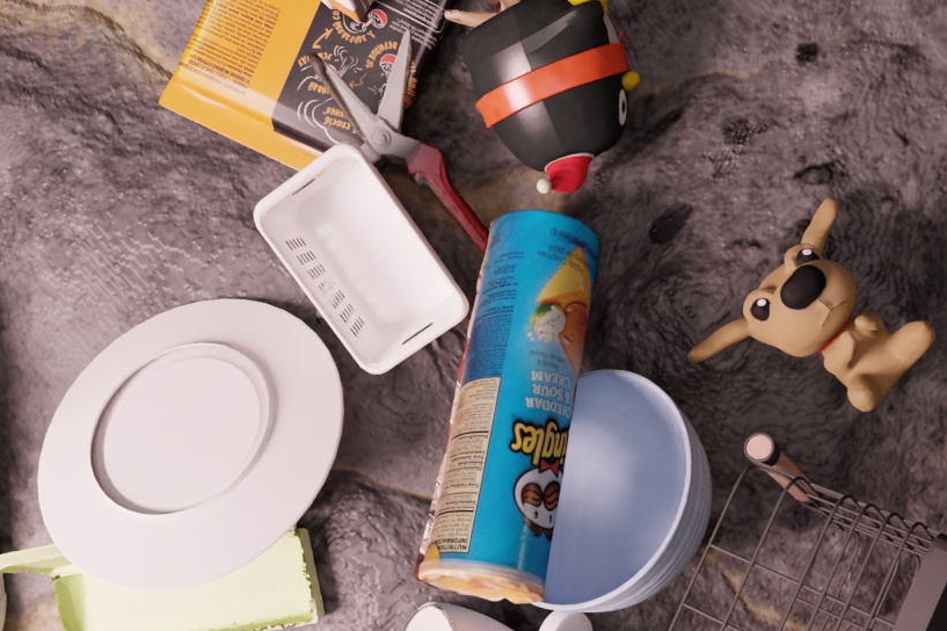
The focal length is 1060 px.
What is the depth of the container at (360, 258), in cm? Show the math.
Endpoints: (297, 172), (423, 348)
Physical span ≈ 13.6 cm
Span in the image = √((423 − 297)² + (348 − 172)²) = 216 px
Distance = focal length × physical span / span in the image = 1060 × 13.6 / 216 = 66.7 cm
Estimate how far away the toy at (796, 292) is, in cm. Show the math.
Endpoints: (835, 200), (691, 361)
Physical span ≈ 13.0 cm
Span in the image = √((835 − 691)² + (361 − 200)²) = 216 px
Distance = focal length × physical span / span in the image = 1060 × 13.0 / 216 = 63.8 cm
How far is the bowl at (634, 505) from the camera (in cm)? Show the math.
Endpoints: (639, 374), (594, 612)
Physical span ≈ 14.8 cm
Span in the image = √((639 − 594)² + (612 − 374)²) = 242 px
Distance = focal length × physical span / span in the image = 1060 × 14.8 / 242 = 64.8 cm
